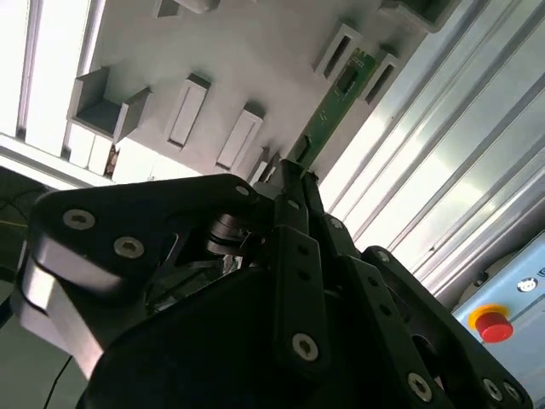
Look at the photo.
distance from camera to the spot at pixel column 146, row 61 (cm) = 25
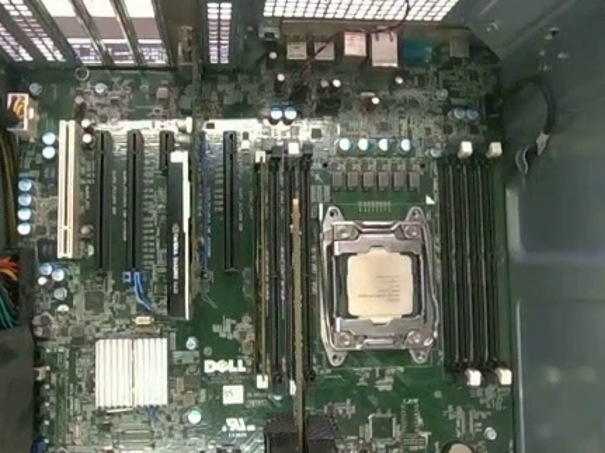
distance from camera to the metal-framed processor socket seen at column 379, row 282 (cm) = 36
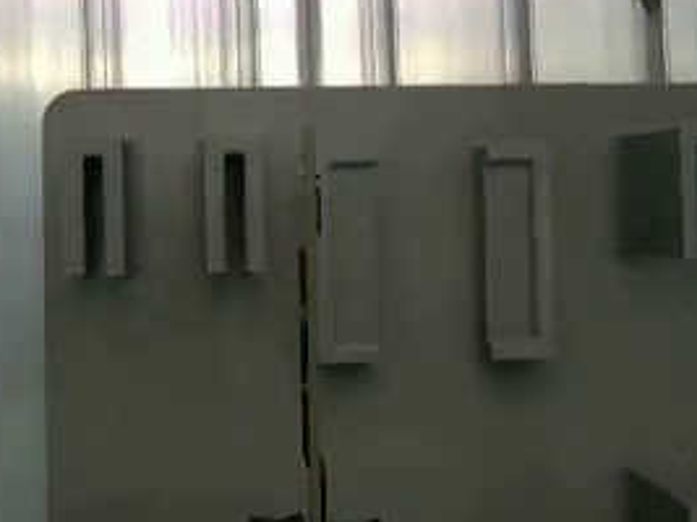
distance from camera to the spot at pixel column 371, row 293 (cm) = 28
